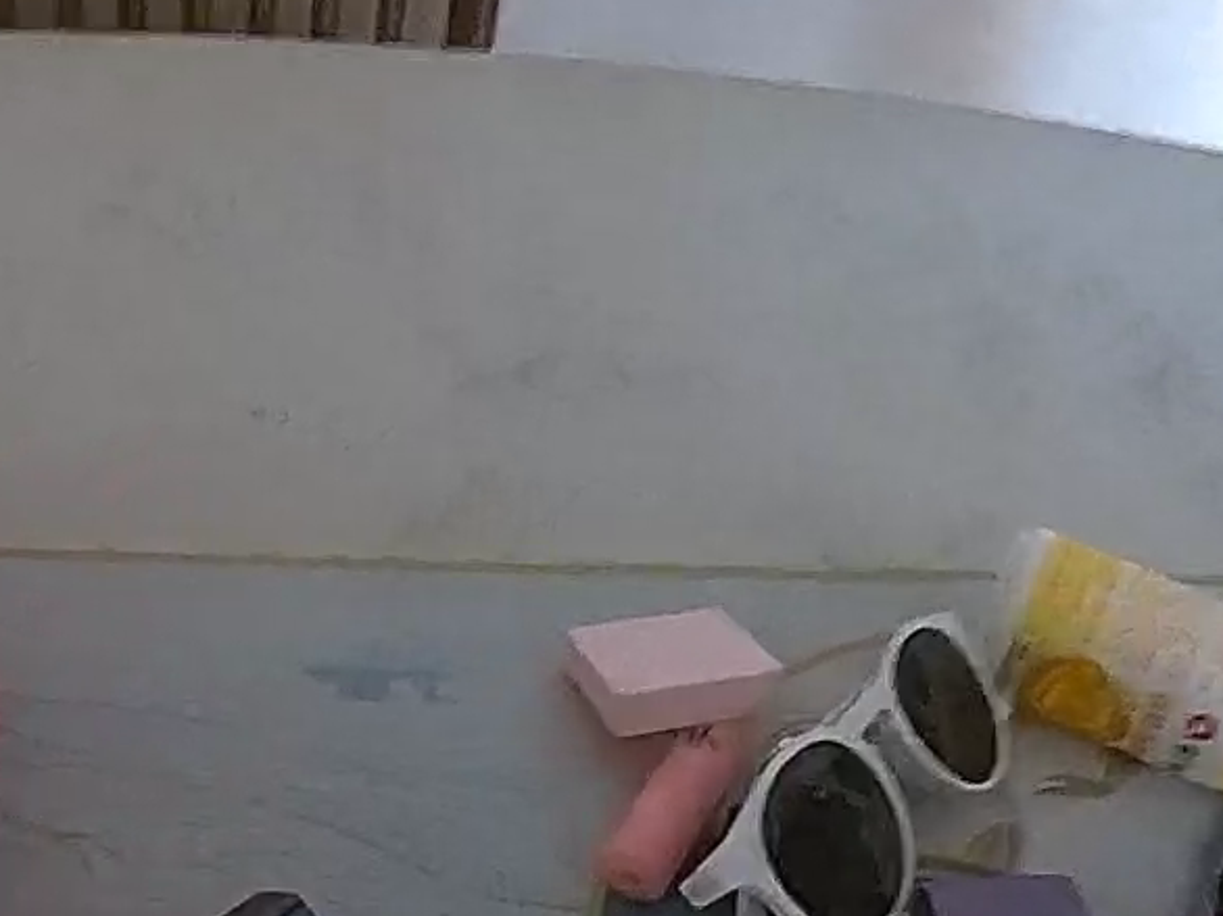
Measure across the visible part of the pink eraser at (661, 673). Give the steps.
True span ≈ 4.6 cm
Opposite edges: (579, 686), (771, 656)
Span in the image = √((771 − 579)² + (686 − 656)²) = 194 px
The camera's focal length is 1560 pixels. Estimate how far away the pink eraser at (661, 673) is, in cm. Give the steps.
Depth = focal length × true span / span in the image = 1560 × 4.6 / 194 = 37.0 cm
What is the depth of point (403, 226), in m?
0.52
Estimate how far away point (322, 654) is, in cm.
37.1
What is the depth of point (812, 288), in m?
0.54
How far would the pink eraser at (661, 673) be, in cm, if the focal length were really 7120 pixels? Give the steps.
Depth = focal length × true span / span in the image = 7120 × 4.6 / 194 = 168.8 cm
